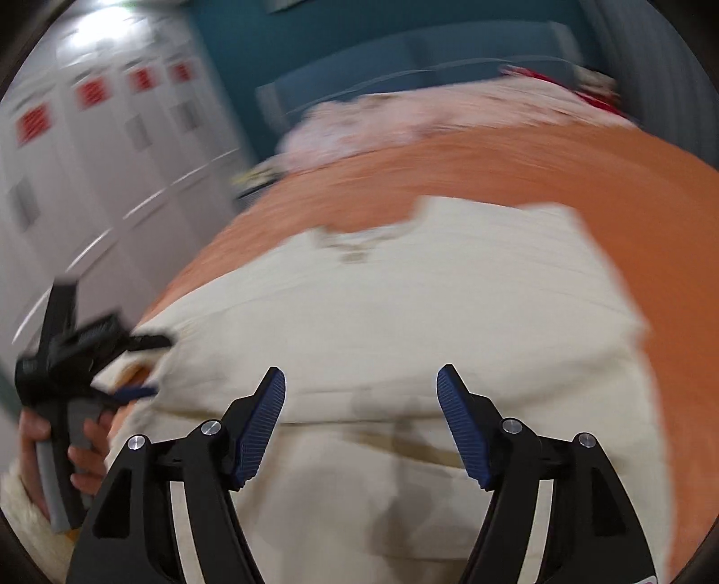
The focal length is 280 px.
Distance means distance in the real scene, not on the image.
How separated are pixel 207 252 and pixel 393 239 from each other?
0.662m

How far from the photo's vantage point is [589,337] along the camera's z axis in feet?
0.472

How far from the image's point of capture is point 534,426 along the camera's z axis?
127mm

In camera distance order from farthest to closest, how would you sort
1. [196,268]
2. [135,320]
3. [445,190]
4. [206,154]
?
[206,154], [135,320], [196,268], [445,190]

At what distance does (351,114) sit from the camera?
109.2 cm

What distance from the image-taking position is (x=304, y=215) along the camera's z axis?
0.659 meters

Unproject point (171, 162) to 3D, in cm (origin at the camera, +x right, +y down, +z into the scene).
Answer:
(-108.4, -79.8, 116.5)

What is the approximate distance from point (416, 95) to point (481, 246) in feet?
3.824

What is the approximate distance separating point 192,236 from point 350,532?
162.0 centimetres

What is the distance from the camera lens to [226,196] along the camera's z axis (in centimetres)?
161.0

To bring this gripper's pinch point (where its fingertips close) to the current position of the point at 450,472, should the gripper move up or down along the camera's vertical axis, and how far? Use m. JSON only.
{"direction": "down", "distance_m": 0.059}

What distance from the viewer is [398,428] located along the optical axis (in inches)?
6.53

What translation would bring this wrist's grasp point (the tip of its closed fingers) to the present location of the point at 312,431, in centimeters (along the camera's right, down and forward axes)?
(-3.8, 5.9, 6.1)

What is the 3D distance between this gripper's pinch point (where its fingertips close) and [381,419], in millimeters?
65

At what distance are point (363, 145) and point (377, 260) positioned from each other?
0.946 m

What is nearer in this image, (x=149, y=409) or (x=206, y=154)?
(x=149, y=409)

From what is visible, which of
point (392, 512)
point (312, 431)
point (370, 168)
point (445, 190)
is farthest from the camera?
point (370, 168)

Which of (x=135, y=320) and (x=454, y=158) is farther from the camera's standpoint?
(x=135, y=320)

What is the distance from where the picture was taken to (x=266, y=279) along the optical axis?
0.399 m

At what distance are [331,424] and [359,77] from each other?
169.0cm

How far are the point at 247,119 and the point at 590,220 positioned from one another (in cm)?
214.7

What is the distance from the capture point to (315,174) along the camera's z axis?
1076 mm

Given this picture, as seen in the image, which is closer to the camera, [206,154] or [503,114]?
[503,114]

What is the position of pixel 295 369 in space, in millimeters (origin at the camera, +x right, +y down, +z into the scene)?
(-62, 62, 248)

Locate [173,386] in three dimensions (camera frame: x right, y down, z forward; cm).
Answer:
(-22.8, 10.2, 27.1)

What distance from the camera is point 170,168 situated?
116.8 cm

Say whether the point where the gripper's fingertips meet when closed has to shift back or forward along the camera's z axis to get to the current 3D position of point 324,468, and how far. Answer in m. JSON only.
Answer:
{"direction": "forward", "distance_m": 0.032}
